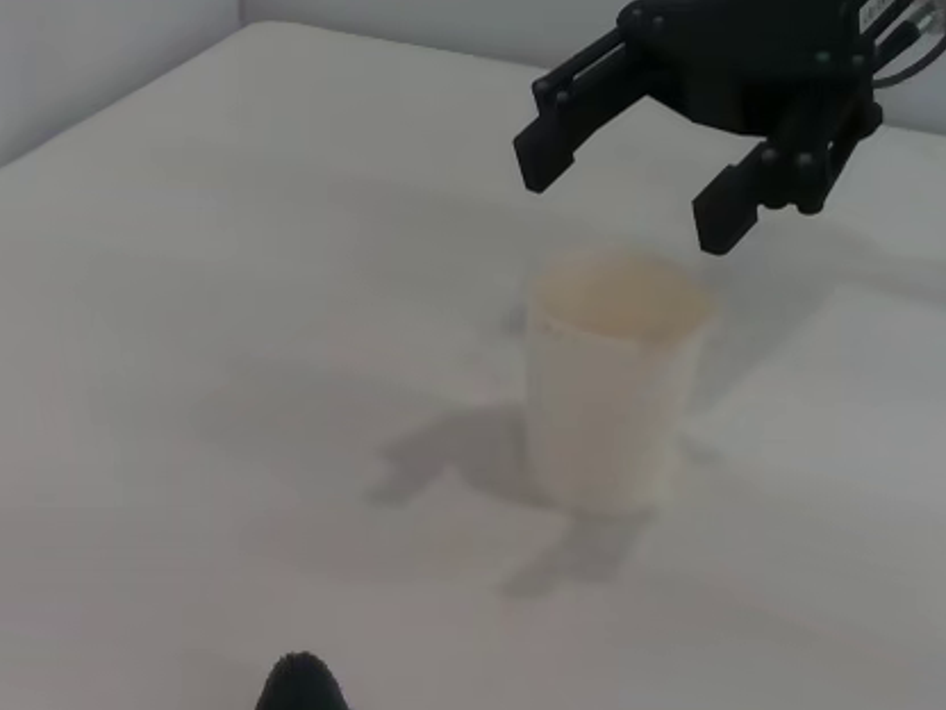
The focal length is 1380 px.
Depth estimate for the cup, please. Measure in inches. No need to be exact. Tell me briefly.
Its depth is about 19 inches.
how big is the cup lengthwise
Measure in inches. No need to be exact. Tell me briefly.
4 inches end to end.
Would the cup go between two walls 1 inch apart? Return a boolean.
False
